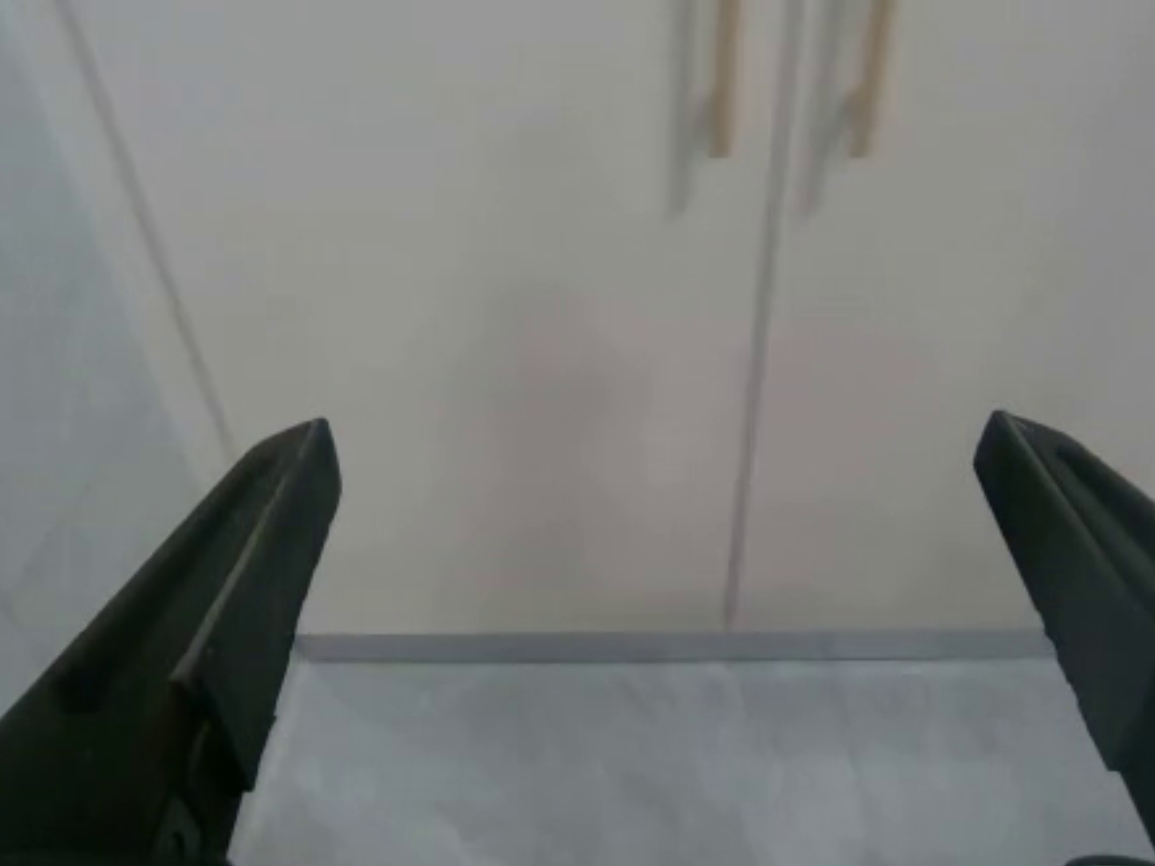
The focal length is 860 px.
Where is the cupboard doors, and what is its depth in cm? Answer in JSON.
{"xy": [524, 314], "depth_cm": 58.3}
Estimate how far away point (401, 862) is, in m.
0.756
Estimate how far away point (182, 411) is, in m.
0.625
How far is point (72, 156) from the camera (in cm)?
50.8
